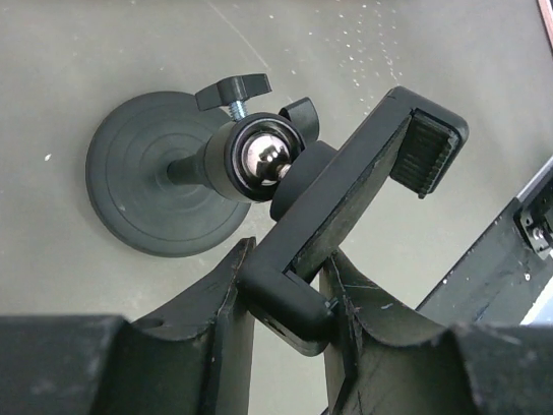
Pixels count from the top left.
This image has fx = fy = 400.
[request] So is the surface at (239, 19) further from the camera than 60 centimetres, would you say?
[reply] No
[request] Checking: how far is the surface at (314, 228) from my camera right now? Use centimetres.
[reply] 9.7 centimetres
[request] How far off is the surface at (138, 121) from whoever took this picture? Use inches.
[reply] 10.1 inches
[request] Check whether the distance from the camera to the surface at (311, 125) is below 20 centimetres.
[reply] Yes
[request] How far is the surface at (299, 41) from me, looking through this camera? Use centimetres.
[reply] 33.4 centimetres
